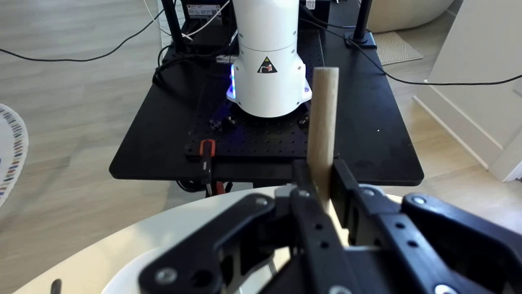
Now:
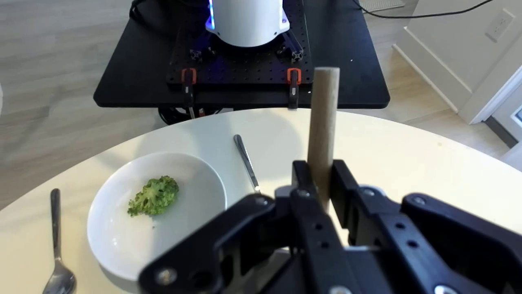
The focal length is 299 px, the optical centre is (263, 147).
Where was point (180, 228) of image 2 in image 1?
out of view
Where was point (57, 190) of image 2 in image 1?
[59, 281]
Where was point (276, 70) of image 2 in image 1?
[299, 141]
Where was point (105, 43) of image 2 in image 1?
[129, 95]
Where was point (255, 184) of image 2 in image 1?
hidden
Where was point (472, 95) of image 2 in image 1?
[503, 152]
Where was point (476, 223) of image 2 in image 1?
on the gripper
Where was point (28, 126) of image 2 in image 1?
[49, 176]
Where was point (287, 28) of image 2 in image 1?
[309, 98]
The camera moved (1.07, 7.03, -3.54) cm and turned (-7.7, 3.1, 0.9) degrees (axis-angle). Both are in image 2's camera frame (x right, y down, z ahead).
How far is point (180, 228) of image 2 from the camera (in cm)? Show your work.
Same point in image 1: out of view, so can't triangulate
Estimated depth ≈ 42.2 cm
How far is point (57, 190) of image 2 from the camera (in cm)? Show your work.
Same point in image 1: (59, 281)
Lens distortion: small
Without the rotation = (59, 281) rotated by (7.7, -3.1, -0.9) degrees = (47, 242)
Parallax in y = 242 − 190 = 52 px
Pixels from centre = 242 − 147 = 95 px
Depth = (focal length × move down − pixels from centre × move ahead) ÷ parallax = (299 × 7.03 − 95 × (-3.54)) ÷ 52 = (2101.97 − (-336.3)) ÷ 52 = 2438.27 ÷ 52 = 46.9 cm
